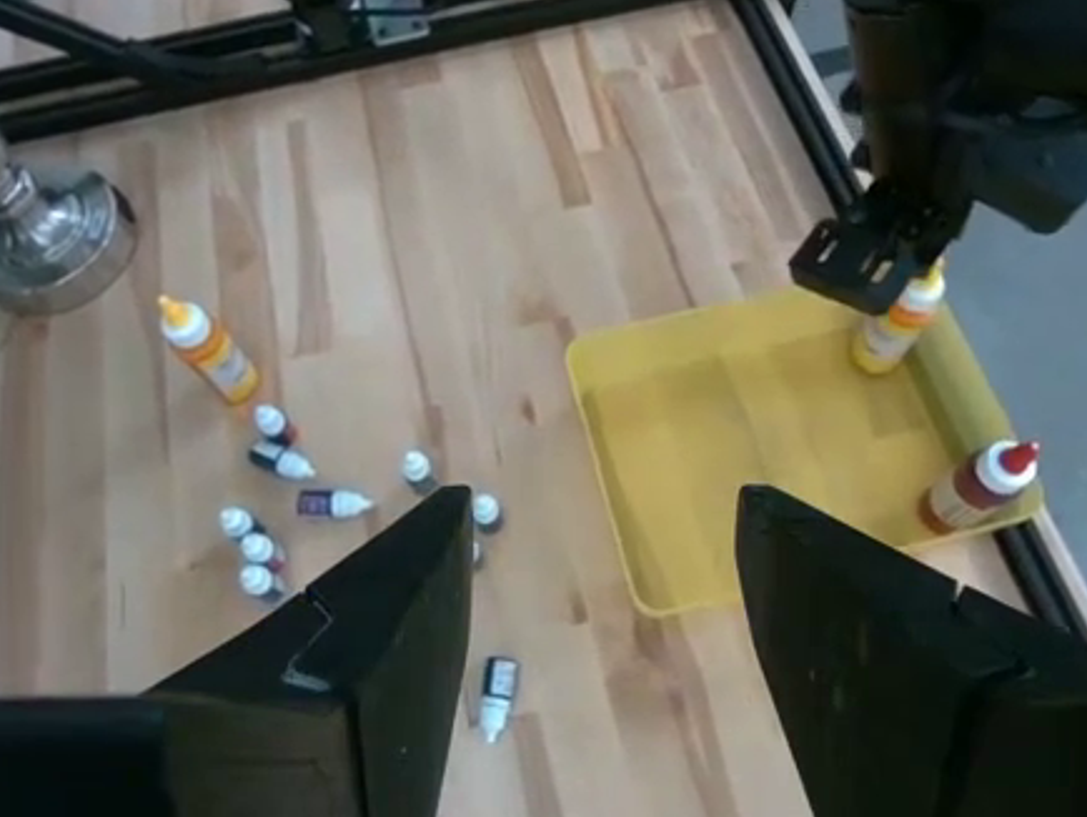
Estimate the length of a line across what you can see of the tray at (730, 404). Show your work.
Actual size ≈ 26.0 cm
Opposite edges: (602, 484), (983, 376)
Size in pixels = sqrt((983 - 602)^2 + (484 - 376)^2) = 396 px
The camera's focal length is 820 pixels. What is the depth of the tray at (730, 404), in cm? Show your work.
Distance = focal length * actual size / size in pixels = 820 * 26.0 / 396 = 53.8 cm
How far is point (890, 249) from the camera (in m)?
0.402
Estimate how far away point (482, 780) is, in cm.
48.6
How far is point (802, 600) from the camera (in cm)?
9.0
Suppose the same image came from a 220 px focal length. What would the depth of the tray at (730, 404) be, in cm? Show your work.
Distance = focal length * actual size / size in pixels = 220 * 26.0 / 396 = 14.4 cm
